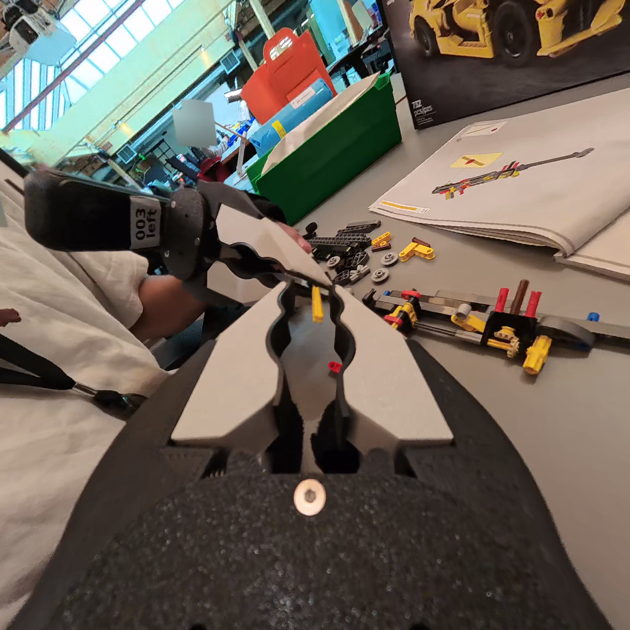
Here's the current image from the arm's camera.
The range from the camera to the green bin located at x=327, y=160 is 46.5 cm.
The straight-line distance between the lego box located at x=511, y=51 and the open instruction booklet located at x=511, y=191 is 23.0 cm.
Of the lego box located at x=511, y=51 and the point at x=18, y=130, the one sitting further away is the point at x=18, y=130.
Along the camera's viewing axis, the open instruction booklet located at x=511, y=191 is 24.2 cm out.
